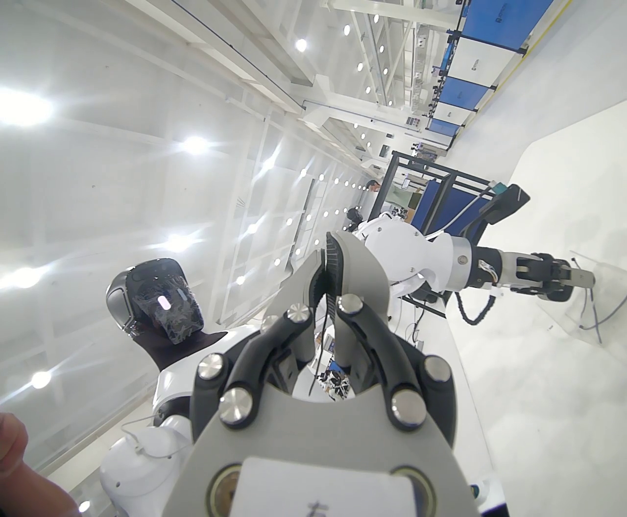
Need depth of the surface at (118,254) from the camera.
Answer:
3.17 m
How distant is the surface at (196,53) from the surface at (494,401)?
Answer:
4.29 m
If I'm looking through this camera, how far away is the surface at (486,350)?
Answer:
0.49 m
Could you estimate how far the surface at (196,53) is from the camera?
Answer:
2.93 m
